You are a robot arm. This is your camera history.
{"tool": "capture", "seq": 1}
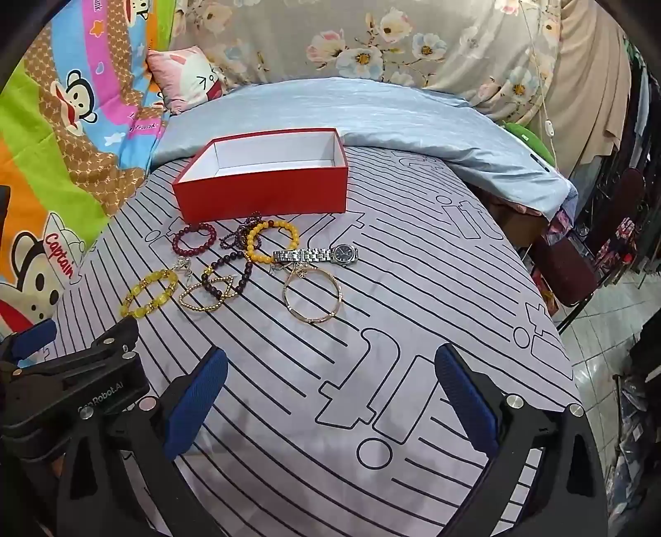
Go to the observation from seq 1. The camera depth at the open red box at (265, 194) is 29.9 cm.
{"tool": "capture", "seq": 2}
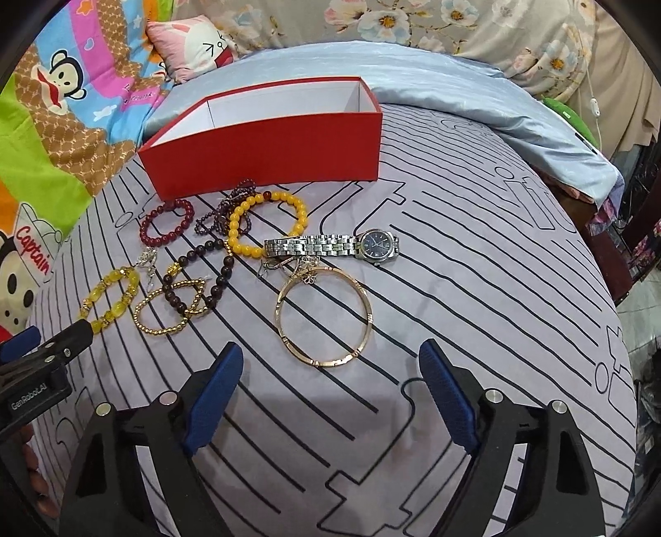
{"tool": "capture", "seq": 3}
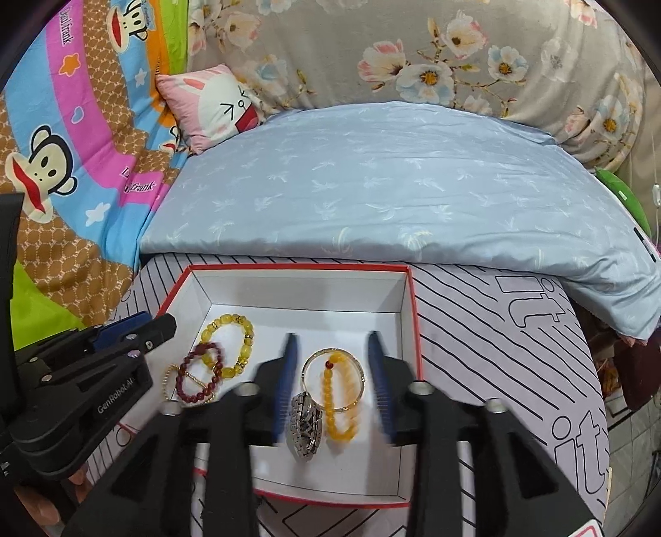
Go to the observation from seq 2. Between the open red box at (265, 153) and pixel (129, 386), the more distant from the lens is the open red box at (265, 153).
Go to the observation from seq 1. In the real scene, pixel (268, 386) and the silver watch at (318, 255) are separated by 14.9 cm, point to point.
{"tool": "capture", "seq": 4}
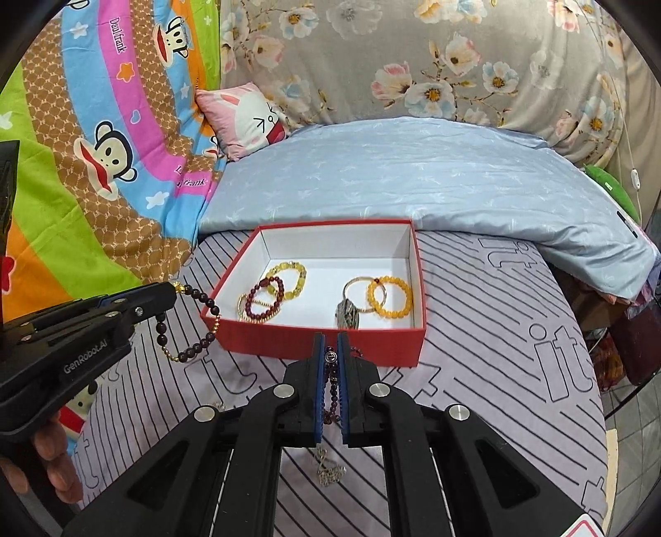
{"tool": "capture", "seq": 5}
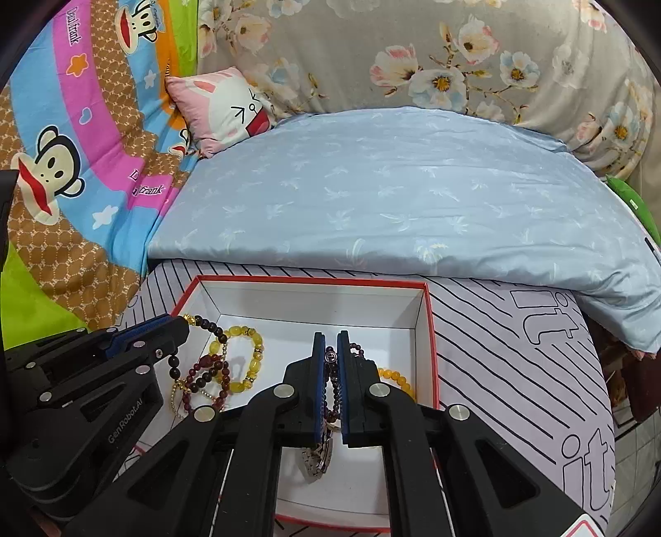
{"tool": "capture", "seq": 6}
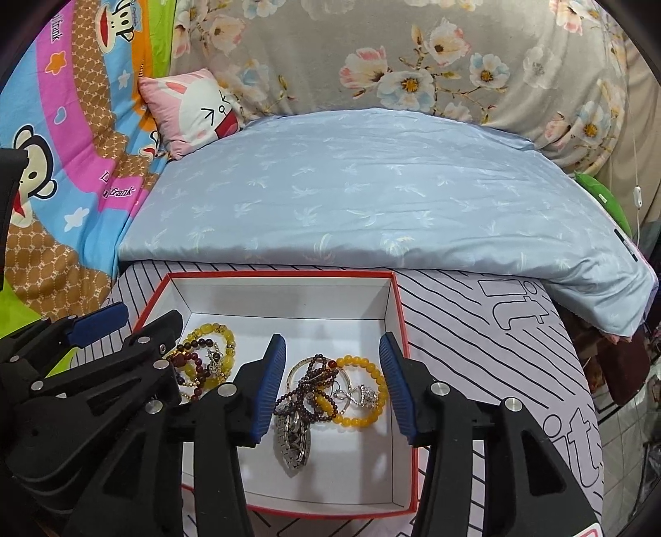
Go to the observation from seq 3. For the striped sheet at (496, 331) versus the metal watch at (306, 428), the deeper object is the striped sheet.
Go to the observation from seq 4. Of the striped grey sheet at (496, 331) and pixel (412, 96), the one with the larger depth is pixel (412, 96).
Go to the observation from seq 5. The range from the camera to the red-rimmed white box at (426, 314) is 19.1 cm.
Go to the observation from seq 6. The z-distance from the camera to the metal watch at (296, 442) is 16.1 cm.
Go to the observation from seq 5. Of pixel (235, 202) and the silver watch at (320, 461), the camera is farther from pixel (235, 202).
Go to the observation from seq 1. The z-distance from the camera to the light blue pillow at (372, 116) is 59.1 cm.
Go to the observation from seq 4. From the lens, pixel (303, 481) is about 17.4 cm away.
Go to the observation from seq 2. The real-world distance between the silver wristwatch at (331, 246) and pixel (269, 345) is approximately 7.8 cm.
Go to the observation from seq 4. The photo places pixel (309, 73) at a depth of 84.0 cm.
